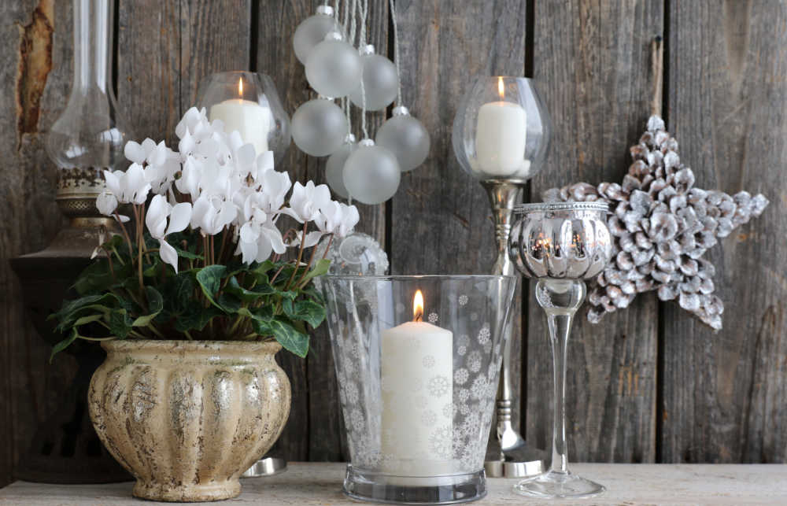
Any idea how wide the white pillar candle located at 416,400 is? In metres, please.
0.06 meters
Guess how far the silver glass goblet located at 560,297 is from the lens. In metres, please.
1.17 meters
Could you tell me how long the frosted silver ornament located at 404,139 is in the real world? In metres, please.
0.07 meters
Before I go further, how long is the silver glass goblet located at 560,297? In metres, please.
0.28 meters
The white pillar candle located at 416,400 — how long is it? In metres, please.
0.17 meters
When you look at this picture and think about how far things are from the camera, which would you say is nearer, the white pillar candle located at 416,400 or the tall glass stemmed candle holder located at 503,173?
the white pillar candle
Work out how long the silver candlestick stand located at 507,434 is. In metres, please.
0.32 meters
Which one is physically bigger: the tall glass stemmed candle holder located at 503,173, or the hanging glass bauble located at 376,81?
the tall glass stemmed candle holder
